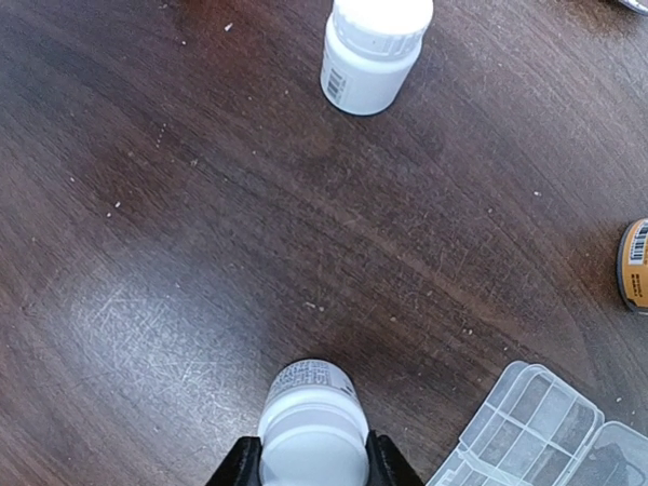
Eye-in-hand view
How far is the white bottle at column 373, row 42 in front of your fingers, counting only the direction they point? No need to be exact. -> 2 inches
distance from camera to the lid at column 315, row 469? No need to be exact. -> 3 inches
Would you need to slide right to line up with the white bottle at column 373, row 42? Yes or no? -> yes
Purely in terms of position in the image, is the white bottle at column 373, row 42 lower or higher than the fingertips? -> higher
